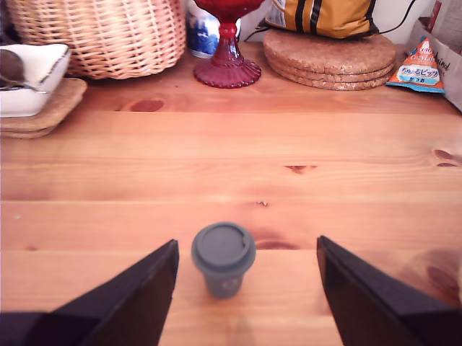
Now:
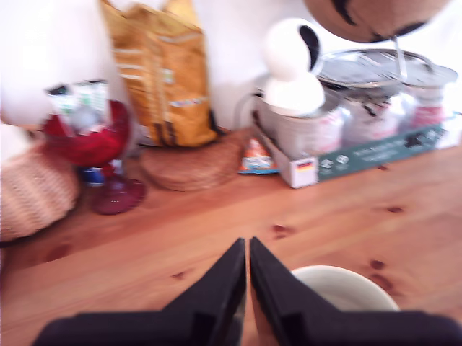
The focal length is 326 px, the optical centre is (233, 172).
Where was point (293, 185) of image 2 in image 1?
out of view
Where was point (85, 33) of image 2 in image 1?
out of view
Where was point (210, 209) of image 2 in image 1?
[343, 111]
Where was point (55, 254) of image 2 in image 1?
[145, 106]
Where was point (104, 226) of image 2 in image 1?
[205, 95]
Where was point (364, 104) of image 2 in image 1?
out of view
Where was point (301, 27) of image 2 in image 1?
out of view
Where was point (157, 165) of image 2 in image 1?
[282, 46]
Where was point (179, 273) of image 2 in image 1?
[296, 166]
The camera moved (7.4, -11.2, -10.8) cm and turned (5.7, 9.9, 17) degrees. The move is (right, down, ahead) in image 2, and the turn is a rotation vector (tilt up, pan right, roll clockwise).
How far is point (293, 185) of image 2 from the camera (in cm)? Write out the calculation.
Match in image 1: out of view, so can't triangulate
Estimated depth ≈ 51.0 cm
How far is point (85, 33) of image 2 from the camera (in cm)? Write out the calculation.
Match in image 1: out of view, so can't triangulate
Estimated depth ≈ 51.6 cm
